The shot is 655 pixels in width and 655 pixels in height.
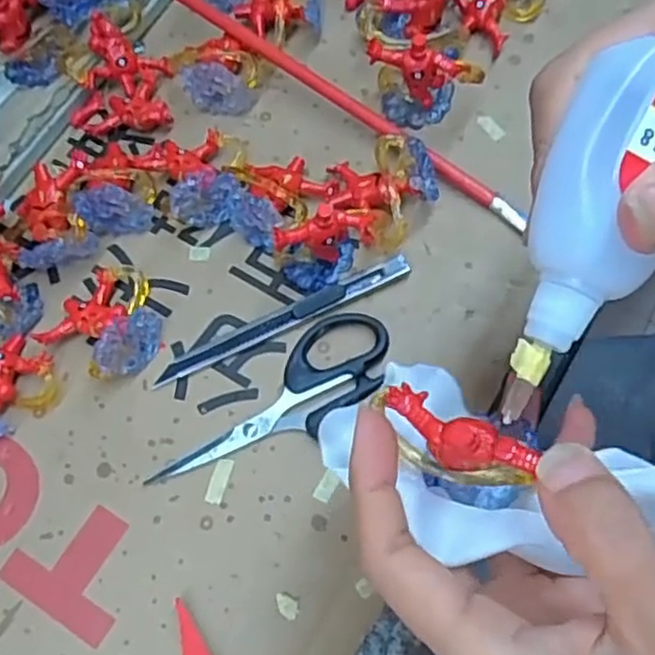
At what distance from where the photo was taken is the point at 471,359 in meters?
0.346

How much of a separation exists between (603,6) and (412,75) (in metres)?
0.137

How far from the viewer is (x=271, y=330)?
0.350 meters

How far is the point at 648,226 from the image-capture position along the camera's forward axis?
17.4 centimetres

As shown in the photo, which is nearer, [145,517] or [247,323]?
[145,517]

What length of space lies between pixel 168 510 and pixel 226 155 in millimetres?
188

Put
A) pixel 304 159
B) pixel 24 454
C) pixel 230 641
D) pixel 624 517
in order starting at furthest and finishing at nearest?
pixel 304 159 → pixel 24 454 → pixel 230 641 → pixel 624 517

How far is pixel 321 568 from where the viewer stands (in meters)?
0.310

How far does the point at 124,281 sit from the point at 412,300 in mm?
146

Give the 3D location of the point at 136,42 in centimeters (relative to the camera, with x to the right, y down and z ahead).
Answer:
(-11.1, -16.5, 42.4)

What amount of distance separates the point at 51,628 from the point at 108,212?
0.647ft

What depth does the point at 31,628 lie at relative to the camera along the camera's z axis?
0.987 ft

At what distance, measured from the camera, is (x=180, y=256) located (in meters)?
0.372

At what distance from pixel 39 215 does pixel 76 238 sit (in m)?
0.023

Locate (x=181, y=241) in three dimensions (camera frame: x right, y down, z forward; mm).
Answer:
(-77, -44, 376)

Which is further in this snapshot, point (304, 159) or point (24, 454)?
point (304, 159)

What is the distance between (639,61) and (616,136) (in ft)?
0.061

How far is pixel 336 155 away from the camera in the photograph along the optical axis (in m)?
0.392

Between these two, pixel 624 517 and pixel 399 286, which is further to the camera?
pixel 399 286

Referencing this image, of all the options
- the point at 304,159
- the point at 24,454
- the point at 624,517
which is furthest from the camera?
the point at 304,159

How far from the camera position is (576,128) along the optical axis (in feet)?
0.627

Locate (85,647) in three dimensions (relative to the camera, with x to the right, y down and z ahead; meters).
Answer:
(-0.104, 0.137, 0.297)

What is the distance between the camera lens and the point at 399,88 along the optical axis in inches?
15.63
